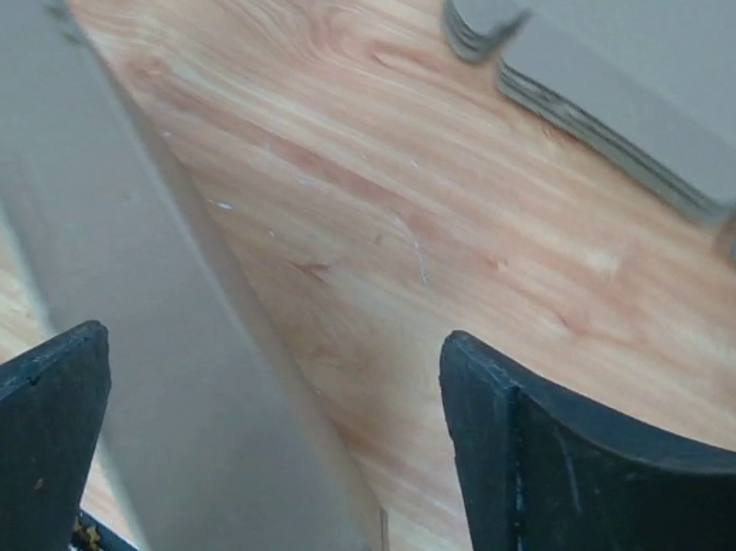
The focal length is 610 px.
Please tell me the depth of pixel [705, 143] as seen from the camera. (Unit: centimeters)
38.7 centimeters.
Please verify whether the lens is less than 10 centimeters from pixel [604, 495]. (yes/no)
Yes.
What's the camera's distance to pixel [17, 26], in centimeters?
20.7 centimeters or so.
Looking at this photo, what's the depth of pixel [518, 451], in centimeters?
Somewhere near 9.8 centimeters.
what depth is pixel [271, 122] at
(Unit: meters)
Maybe 0.414 meters.
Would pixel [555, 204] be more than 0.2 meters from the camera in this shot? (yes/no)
Yes.
